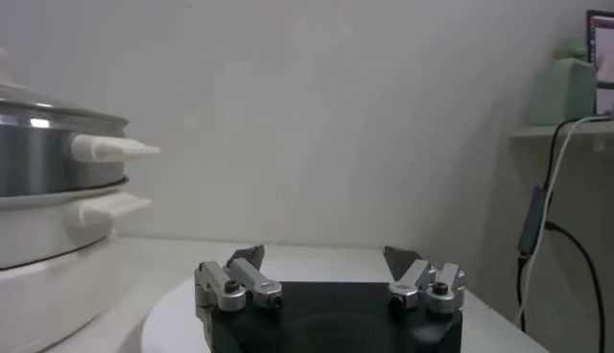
**Okay, and how long is the handle located at x=92, y=149? Give it in cm. Number only.**
8.8

